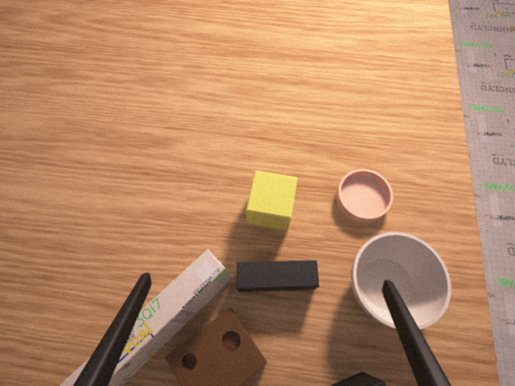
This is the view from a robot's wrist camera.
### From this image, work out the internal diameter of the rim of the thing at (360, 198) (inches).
2.2 inches

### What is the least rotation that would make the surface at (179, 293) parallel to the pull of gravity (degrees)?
90 deg

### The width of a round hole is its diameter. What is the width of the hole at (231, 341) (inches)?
0.7 inches

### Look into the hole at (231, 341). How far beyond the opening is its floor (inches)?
0.2 inches

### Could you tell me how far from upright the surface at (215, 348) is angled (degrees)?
90 deg

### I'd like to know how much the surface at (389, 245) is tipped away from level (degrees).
65 deg

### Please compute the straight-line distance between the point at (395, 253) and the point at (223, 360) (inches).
7.9 inches

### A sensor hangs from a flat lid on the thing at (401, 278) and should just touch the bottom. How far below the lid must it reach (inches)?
1.5 inches

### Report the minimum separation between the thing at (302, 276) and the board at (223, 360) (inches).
0.7 inches

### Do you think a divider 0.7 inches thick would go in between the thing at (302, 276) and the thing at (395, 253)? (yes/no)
Yes

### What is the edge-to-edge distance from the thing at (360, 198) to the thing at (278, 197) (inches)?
1.9 inches

